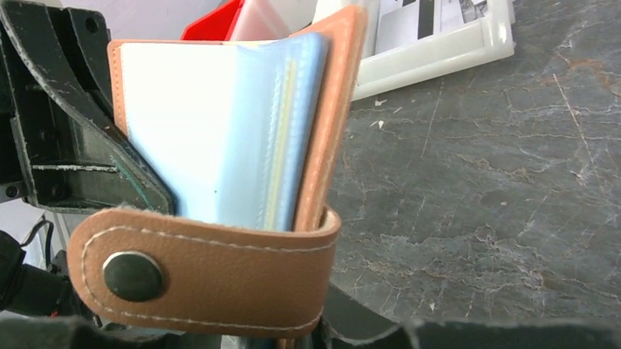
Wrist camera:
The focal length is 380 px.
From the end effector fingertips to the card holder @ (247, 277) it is 8 centimeters.
